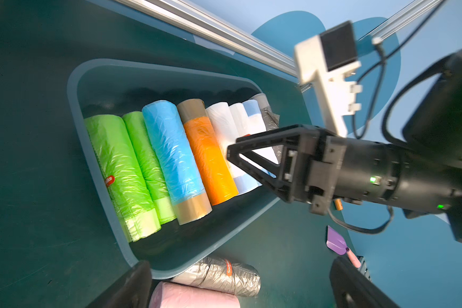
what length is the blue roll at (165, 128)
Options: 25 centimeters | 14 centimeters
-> 14 centimeters
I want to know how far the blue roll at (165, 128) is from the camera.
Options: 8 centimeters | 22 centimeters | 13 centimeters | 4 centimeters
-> 22 centimeters
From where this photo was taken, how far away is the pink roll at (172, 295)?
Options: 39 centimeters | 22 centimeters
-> 22 centimeters
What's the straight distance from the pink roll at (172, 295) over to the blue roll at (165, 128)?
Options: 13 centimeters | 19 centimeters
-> 19 centimeters
